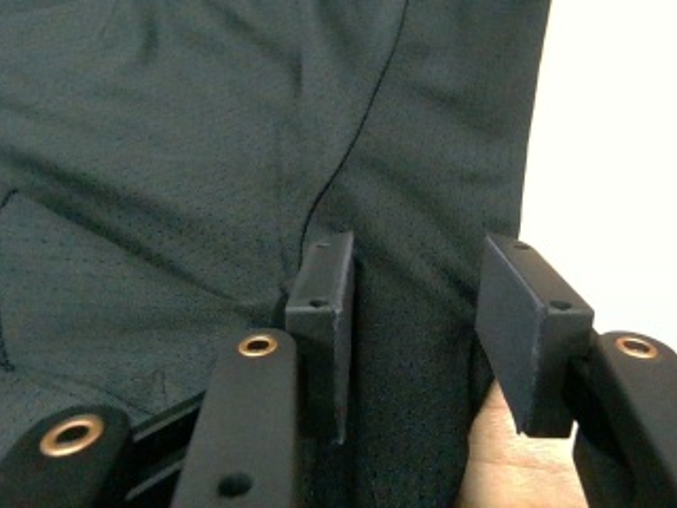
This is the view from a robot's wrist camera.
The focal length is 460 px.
[request] Quick sanity check: the spot at pixel (x=479, y=202) more than 16 cm out from the camera? (Y/N)
[reply] N.
[request] Tell me the distance from the viewpoint to the spot at pixel (x=286, y=375). Reply in plain English.
[reply] The distance from the camera to the spot at pixel (x=286, y=375) is 6.4 cm.
[request] I need the actual distance from the spot at pixel (x=316, y=94) to the spot at pixel (x=479, y=202), not the on-screen one. Reply in plain English.
[reply] The distance separating the spot at pixel (x=316, y=94) and the spot at pixel (x=479, y=202) is roughly 7.3 cm.
[request] Can you tell if the spot at pixel (x=92, y=225) is closer to the camera than the spot at pixel (x=316, y=94)? (Y/N)
[reply] Y.
[request] Compute the depth of the spot at pixel (x=15, y=314) in camera coordinates. Reply in plain English.
[reply] The spot at pixel (x=15, y=314) sits 12.4 cm from the camera.
[request] How far into the scene is the spot at pixel (x=415, y=172), counting from the camera? Reply in plain English.
[reply] From the viewpoint of this photo, the spot at pixel (x=415, y=172) is 13.7 cm away.
[request] Taking depth into account, what's the distance between the spot at pixel (x=286, y=375) and the spot at pixel (x=15, y=314)? Reply in plain English.
[reply] The 3D distance between the spot at pixel (x=286, y=375) and the spot at pixel (x=15, y=314) comes to 9.6 cm.
